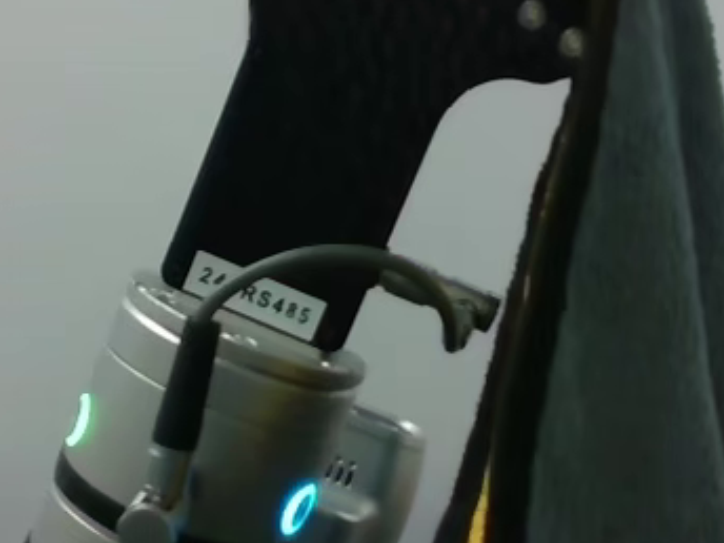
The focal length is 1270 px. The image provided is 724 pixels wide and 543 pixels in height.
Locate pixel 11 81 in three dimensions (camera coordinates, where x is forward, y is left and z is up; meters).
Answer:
(0.585, 0.159, 0.086)

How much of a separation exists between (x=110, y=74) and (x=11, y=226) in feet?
0.27

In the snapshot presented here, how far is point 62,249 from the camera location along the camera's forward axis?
1.912ft

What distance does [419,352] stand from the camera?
0.60 meters

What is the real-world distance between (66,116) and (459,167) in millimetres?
183

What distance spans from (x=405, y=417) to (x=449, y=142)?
132 millimetres

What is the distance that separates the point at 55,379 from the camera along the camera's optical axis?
57.9cm

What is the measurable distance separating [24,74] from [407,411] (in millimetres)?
233

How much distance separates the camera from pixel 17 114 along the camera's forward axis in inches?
23.01

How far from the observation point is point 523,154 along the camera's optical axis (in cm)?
61.1

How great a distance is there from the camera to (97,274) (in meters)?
0.58

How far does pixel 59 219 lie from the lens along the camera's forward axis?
0.58 meters

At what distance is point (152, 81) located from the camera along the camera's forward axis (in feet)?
1.94

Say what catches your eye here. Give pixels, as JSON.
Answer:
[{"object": "hanging towel", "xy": [672, 470]}]

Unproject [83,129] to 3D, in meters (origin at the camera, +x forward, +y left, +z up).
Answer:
(0.586, 0.127, 0.065)
